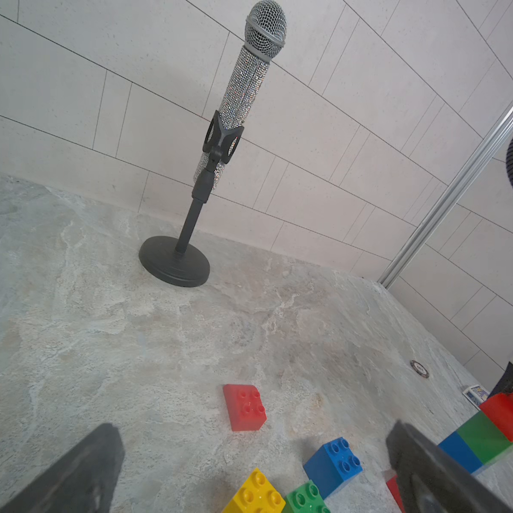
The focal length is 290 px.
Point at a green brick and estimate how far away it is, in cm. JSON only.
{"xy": [481, 435], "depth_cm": 30.0}
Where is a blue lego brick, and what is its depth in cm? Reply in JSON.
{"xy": [333, 465], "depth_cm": 25.4}
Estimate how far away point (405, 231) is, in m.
0.845
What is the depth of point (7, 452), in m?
0.187
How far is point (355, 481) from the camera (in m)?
0.292
